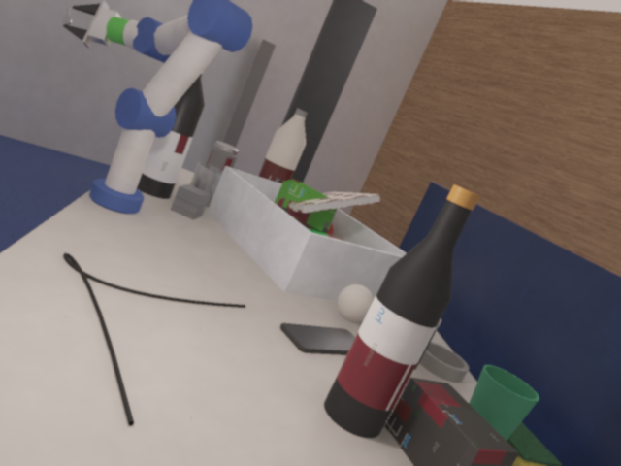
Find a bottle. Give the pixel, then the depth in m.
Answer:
(399, 325), 0.555 m

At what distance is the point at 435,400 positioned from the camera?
579 mm

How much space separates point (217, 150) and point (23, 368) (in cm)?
96.4

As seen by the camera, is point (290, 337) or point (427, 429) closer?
point (427, 429)

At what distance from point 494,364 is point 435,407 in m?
0.59

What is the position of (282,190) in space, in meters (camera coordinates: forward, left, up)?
(1.137, 0.062, 0.094)

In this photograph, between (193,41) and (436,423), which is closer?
(436,423)

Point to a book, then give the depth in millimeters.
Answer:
[334, 202], 1032 millimeters

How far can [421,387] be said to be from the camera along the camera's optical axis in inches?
23.47

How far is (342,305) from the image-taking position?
912 mm

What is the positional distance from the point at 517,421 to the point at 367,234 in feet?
2.06

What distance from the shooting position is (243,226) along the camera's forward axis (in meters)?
1.09

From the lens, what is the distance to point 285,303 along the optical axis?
2.887ft

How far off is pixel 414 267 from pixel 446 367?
1.211 feet

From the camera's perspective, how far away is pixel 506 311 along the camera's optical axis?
44.05 inches

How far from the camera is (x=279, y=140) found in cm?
136.0

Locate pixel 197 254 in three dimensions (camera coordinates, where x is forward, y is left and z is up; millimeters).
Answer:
(922, 206, -40)

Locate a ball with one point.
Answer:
[354, 302]

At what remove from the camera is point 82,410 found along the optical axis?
43.9 cm
